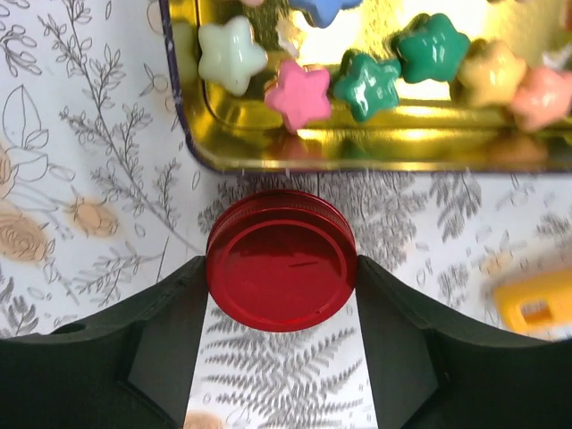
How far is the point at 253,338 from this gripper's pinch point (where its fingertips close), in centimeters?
7.9

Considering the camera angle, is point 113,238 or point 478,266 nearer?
point 113,238

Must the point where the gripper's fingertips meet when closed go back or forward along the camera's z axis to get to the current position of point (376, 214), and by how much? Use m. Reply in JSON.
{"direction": "forward", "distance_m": 0.020}

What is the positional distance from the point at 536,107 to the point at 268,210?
4.23 inches

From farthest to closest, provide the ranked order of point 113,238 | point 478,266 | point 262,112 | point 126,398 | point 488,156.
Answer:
point 478,266, point 113,238, point 262,112, point 488,156, point 126,398

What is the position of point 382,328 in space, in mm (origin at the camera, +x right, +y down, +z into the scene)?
(29, 34, 107)

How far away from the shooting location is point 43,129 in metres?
0.140

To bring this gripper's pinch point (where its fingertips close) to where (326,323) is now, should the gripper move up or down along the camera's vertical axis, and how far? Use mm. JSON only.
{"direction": "down", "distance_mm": 42}

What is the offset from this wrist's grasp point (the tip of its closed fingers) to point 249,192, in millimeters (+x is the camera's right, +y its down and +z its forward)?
(-15, -31, 11)

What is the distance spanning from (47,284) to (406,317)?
0.178 metres

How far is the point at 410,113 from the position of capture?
0.142 meters

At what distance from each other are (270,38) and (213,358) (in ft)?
0.585

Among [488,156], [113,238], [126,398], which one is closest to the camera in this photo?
[126,398]

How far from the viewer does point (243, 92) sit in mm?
124

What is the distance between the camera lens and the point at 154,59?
130 millimetres

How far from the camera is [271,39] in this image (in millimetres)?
126

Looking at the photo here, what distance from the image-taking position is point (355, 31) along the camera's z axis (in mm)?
126

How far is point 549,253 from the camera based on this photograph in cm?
18.8

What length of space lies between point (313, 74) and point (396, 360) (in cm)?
9.2

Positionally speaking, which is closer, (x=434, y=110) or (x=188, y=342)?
(x=188, y=342)

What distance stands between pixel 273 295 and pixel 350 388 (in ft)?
0.432

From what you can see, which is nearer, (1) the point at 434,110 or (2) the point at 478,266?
(1) the point at 434,110

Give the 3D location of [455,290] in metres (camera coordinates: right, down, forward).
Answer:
(0.096, 0.040, 0.197)

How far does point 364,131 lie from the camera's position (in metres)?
0.142

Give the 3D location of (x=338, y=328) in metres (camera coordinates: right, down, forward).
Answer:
(0.031, 0.065, 0.207)

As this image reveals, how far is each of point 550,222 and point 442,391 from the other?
6.15 inches

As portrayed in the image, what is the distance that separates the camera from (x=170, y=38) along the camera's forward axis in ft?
0.254
